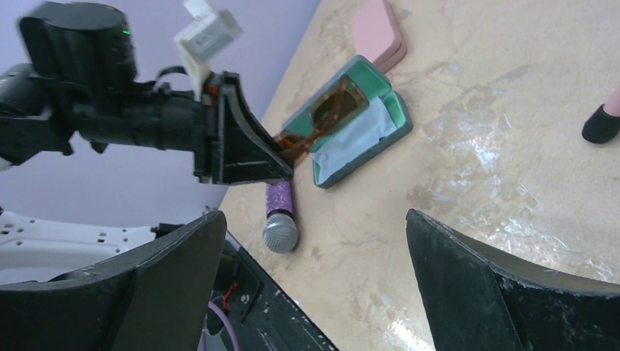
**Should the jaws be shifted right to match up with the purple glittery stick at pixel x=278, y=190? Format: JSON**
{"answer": false}

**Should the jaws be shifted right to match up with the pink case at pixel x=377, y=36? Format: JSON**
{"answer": true}

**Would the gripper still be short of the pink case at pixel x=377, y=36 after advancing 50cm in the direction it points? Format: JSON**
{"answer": false}

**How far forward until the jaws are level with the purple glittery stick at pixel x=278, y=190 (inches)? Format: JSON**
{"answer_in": 9.8}

